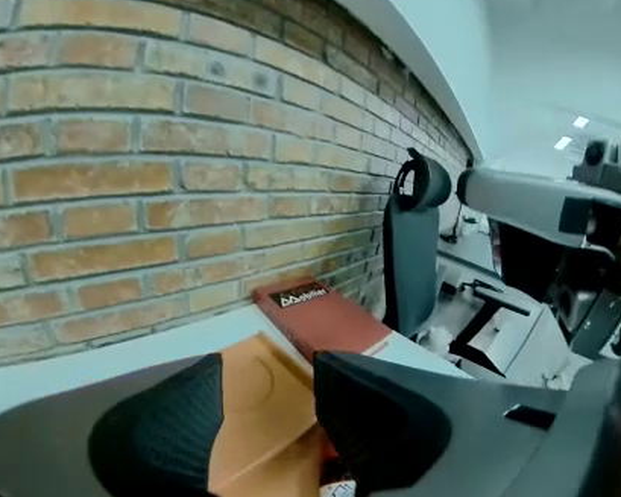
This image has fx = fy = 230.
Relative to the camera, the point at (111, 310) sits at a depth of 27 cm.
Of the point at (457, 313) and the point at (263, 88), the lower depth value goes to the point at (263, 88).
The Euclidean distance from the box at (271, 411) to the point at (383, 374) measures 20 cm.
